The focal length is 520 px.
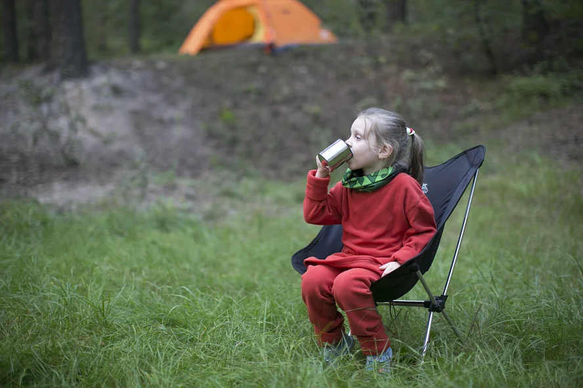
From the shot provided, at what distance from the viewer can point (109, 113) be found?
7.24 m

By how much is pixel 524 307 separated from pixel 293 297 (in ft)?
4.06

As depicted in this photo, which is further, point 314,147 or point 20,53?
point 20,53

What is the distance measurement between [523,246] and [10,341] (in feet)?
11.0

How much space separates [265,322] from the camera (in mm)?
2547

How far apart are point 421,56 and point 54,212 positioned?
257 inches

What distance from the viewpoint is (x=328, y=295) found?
7.39ft

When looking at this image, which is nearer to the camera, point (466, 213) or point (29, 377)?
point (29, 377)

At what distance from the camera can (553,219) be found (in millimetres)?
4434

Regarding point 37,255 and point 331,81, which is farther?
point 331,81

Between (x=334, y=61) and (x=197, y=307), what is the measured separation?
7091 mm

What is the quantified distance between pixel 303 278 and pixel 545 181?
3.81 meters

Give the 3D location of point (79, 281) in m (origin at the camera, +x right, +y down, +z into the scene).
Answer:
(-1.24, 0.52, 3.08)

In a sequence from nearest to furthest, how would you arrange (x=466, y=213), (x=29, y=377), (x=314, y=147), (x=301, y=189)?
(x=29, y=377), (x=466, y=213), (x=301, y=189), (x=314, y=147)

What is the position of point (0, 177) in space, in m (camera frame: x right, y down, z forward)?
(-3.00, -0.17, 5.39)

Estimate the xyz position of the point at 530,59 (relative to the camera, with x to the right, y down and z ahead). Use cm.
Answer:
(361, -203, 790)

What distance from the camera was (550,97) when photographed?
23.3 ft

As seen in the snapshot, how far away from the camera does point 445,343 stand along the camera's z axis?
2.32 metres

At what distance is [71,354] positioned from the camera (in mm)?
2188

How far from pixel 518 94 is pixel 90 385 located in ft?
22.9

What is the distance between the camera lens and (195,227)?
4789 mm

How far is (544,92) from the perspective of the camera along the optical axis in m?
7.17

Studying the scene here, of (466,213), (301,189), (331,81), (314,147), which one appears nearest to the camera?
(466,213)
